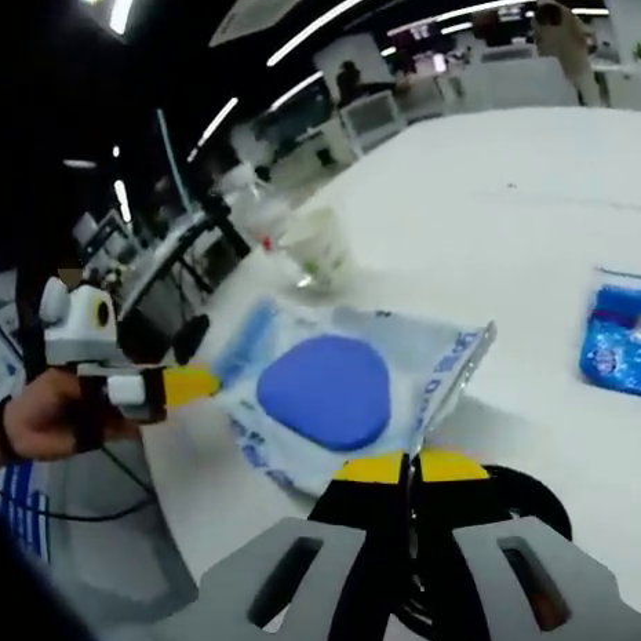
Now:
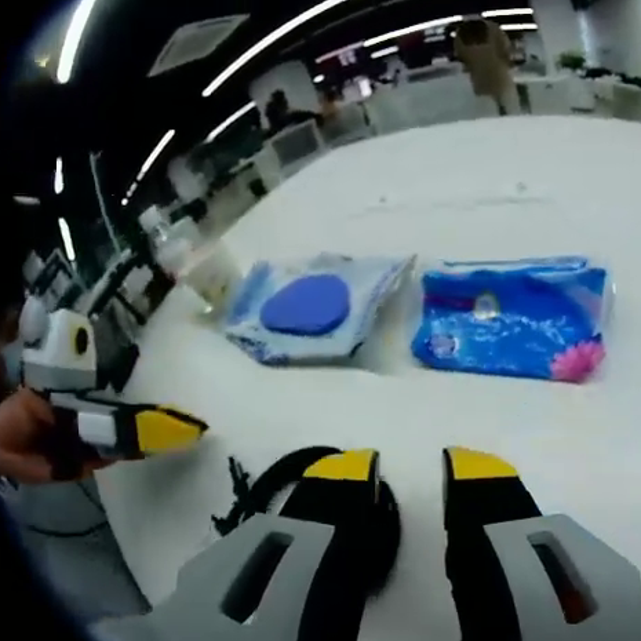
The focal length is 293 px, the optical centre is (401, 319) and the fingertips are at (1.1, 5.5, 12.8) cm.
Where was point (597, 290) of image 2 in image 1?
out of view
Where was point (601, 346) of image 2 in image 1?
out of view
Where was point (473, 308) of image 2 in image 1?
[634, 326]
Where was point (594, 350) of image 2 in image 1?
out of view
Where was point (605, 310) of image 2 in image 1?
out of view
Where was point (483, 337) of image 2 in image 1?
out of view
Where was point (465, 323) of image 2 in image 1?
[626, 341]
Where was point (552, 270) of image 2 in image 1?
out of view
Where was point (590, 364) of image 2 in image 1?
out of view
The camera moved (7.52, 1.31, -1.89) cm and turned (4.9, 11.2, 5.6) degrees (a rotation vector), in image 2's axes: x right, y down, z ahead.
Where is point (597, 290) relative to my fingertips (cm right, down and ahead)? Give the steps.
In image 1: out of view, so can't triangulate
Estimated depth ~ 15.1 cm
Right of the camera ~ 12.2 cm
Down from the camera ~ -1.8 cm
Offset = (right, down, depth) - fingertips = (12.2, -1.8, 15.1) - (1.1, 5.5, 12.8) = (11.1, -7.3, 2.3) cm
Would closing now pinch that exact spot? no
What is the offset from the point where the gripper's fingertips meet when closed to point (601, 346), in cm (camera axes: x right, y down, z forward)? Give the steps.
In image 1: out of view, so can't triangulate
Estimated depth ~ 14.0 cm
Right of the camera ~ 11.6 cm
Down from the camera ~ 1.6 cm
Offset = (right, down, depth) - fingertips = (11.6, 1.6, 14.0) - (1.1, 5.5, 12.8) = (10.5, -3.9, 1.2) cm
Would closing now pinch that exact spot? no
